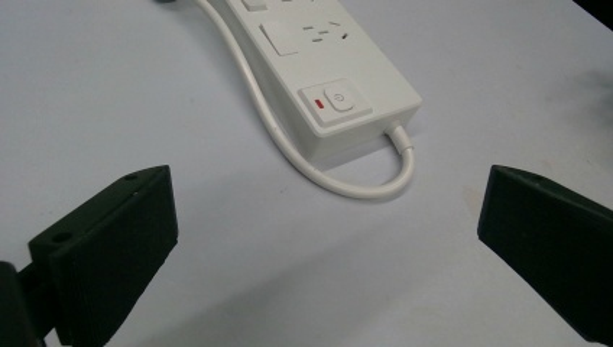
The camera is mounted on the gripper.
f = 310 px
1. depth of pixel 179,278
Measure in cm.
13.8 cm
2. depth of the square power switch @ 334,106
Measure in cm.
17.7 cm
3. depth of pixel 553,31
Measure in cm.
37.1 cm
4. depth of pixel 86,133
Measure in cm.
16.2 cm
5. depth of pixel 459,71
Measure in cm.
27.4 cm
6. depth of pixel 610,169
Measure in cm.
25.9 cm
